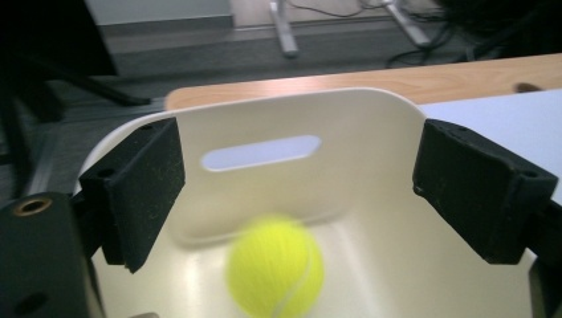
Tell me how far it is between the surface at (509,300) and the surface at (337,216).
about 14.8 cm
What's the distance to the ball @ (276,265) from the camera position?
about 21.0 cm
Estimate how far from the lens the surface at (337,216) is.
about 27.5 cm
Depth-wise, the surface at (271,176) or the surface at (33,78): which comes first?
the surface at (271,176)
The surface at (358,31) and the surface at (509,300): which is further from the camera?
the surface at (358,31)
